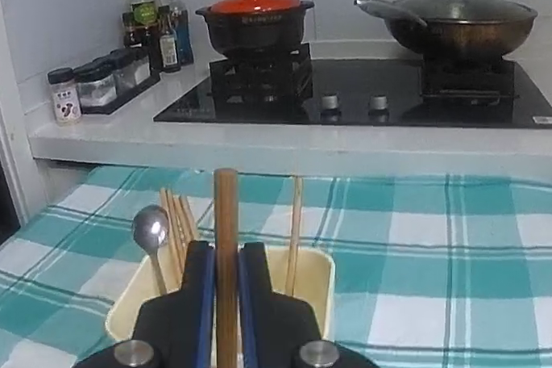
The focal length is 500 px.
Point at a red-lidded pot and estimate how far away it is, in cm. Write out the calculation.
Position in the image: (255, 22)
Edge pixels: (207, 27), (304, 12)
Apparent size = √((304 − 207)² + (27 − 12)²) = 98 px
Real size ≈ 20.1 cm
Depth = focal length × real size ÷ apparent size = 500 × 20.1 ÷ 98 = 102.6 cm
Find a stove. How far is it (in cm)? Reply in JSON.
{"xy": [282, 87], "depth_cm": 98.5}
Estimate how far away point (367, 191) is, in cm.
69.3
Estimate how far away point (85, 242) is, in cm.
66.2
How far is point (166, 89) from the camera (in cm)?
113.9
